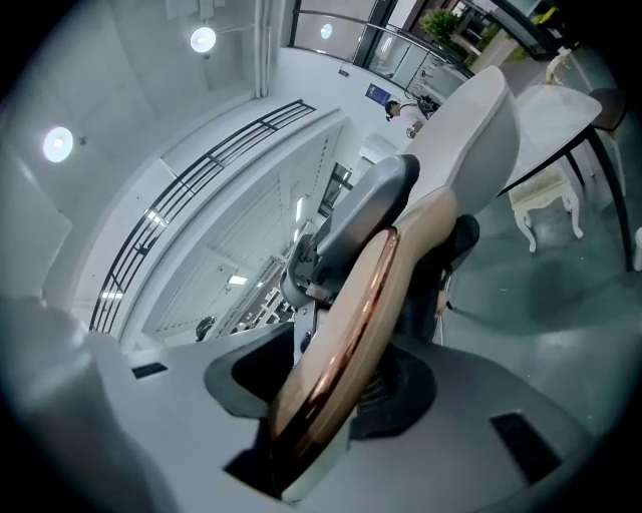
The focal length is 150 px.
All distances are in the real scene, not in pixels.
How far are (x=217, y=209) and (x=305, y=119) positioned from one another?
6.738 feet

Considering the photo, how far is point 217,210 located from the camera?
5.137 feet

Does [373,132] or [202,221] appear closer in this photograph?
[202,221]

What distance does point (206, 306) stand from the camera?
115.27 inches

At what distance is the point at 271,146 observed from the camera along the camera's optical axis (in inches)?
72.08

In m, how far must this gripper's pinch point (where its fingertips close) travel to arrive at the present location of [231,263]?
3.00

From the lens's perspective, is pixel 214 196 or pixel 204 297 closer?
pixel 214 196

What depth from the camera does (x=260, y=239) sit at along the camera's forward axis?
3695mm

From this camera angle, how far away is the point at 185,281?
6.129 ft

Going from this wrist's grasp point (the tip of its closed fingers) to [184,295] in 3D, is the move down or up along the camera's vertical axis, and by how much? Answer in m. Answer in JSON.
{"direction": "down", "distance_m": 0.651}

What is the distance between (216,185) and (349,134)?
2.91 meters

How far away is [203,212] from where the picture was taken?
1514 millimetres

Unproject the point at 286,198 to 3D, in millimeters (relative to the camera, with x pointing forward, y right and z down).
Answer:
(3317, -806, -1245)

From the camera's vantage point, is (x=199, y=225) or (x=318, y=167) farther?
(x=318, y=167)

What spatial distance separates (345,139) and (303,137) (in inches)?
57.10

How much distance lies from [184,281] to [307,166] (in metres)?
3.44

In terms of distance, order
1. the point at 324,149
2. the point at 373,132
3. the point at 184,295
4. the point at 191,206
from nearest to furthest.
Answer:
the point at 191,206
the point at 184,295
the point at 373,132
the point at 324,149

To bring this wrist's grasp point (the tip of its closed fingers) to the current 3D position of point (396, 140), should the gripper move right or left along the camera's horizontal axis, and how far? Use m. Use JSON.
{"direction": "right", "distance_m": 1.460}

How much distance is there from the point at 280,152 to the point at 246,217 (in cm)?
125.9

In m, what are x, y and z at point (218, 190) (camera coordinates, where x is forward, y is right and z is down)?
(1.565, -1.259, -0.760)

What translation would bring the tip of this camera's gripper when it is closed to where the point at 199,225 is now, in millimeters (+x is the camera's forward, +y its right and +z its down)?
(1377, -1428, -372)

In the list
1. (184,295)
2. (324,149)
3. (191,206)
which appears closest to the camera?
(191,206)

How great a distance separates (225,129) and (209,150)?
2.063 feet

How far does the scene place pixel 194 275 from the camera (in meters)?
2.03

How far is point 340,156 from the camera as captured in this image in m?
3.46

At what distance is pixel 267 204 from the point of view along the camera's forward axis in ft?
9.54

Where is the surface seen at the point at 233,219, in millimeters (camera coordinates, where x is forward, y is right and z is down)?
(2179, -1399, -527)
